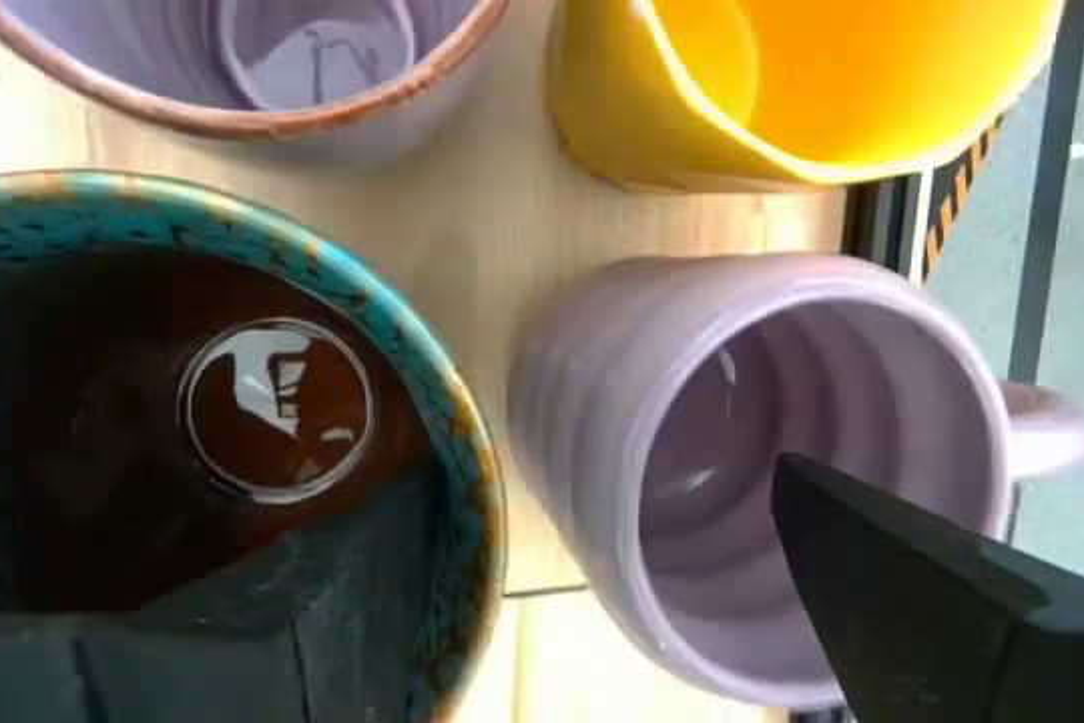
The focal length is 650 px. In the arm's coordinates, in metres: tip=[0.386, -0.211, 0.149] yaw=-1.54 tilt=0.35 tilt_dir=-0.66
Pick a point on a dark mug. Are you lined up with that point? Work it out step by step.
Dark mug: at (179, 434)
Going straight down, the gripper lands at: (609, 469)
Gap right in the image: about -0.097 m
Gap up in the image: about -0.008 m (as if seen from straight overhead; perspective puts the point's pixel above the landing spot)
Image right, in the arm's axes = (cos(yaw), sin(yaw)) = (cos(-1.54), sin(-1.54)) = (0.031, -1.000)
Image up, in the arm's axes = (-sin(yaw), cos(yaw)) = (1.000, 0.031)
Move = gap right * image right + gap up * image up = -0.097 * (0.031, -1.000) + (-0.008) * (1.000, 0.031) = (-0.011, 0.097) m
Target = tip + move = (0.386, -0.211) + (-0.011, 0.097) = (0.375, -0.114) m
Distance to move = sqrt((-0.011)^2 + 0.097^2) = 0.098 m
Lined up (within 0.02 m)? 0.098 >= 0.02, so no
